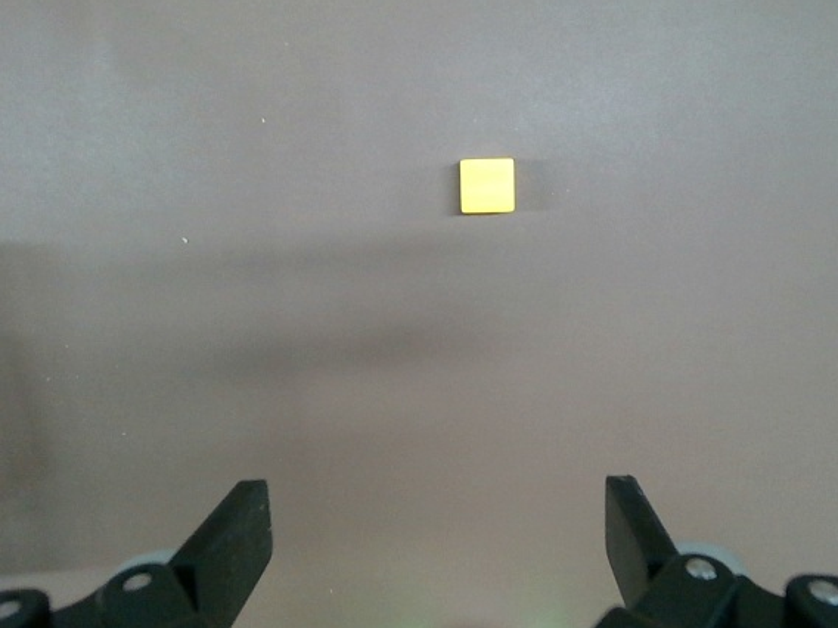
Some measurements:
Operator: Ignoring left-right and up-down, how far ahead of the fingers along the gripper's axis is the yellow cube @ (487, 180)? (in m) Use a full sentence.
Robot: Moving straight along its axis, the tool tip reaches the level of the yellow cube @ (487, 180) after 0.39 m.
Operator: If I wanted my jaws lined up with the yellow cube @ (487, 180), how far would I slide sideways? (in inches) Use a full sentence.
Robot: To line the gripper up with the yellow cube @ (487, 180), it needs to move 1 in to the right.
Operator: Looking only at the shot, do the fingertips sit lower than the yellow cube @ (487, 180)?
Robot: Yes.
